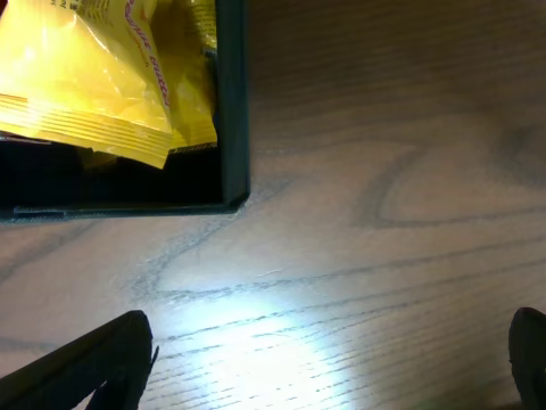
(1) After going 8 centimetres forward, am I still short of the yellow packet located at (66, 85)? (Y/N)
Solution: N.
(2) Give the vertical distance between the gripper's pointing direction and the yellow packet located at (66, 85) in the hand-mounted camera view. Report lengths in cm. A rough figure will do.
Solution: Should be 6 centimetres up.
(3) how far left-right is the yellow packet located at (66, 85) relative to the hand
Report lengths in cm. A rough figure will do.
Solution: About 8 centimetres left, I think.
